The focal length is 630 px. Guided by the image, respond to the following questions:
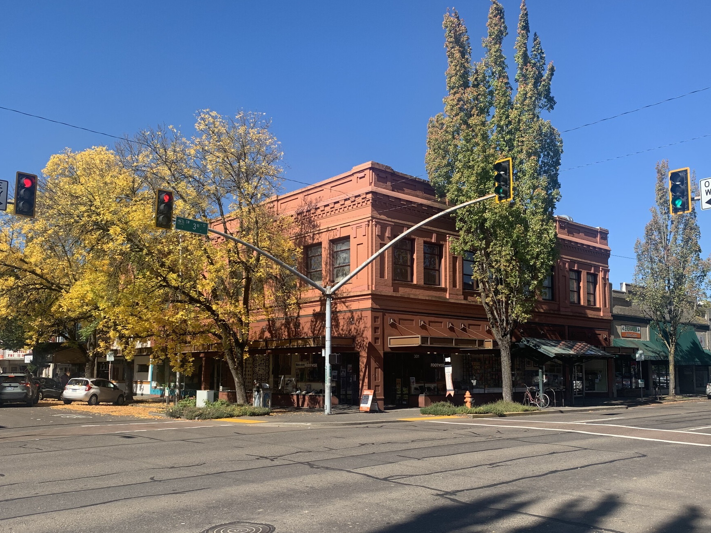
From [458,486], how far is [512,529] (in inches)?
101

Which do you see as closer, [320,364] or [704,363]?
[320,364]

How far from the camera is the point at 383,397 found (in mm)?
28920

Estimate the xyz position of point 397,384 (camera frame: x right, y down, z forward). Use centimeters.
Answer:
(205, 576, 3053)

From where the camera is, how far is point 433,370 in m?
31.7

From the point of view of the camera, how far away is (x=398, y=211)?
99.8 ft

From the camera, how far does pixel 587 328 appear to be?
4106cm

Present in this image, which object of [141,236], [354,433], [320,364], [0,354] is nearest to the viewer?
[354,433]

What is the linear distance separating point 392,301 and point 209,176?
10141mm

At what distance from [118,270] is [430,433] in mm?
16235

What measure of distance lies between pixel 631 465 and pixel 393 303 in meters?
18.0

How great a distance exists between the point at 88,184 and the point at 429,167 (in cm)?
1612

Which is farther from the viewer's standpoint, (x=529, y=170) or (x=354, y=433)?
(x=529, y=170)

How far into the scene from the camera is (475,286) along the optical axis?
3402 centimetres

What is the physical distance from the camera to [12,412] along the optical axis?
28046 mm

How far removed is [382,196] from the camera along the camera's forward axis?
2965 cm

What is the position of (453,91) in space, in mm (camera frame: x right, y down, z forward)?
(4676, -8306, 29819)

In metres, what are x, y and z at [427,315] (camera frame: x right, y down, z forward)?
(3.57, 2.40, 31.04)

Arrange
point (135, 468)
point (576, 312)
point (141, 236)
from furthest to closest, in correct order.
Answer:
1. point (576, 312)
2. point (141, 236)
3. point (135, 468)

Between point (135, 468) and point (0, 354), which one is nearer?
point (135, 468)

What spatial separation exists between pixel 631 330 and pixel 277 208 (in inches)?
1065

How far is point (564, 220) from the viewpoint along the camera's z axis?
40.2 meters

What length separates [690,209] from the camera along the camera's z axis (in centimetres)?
1620
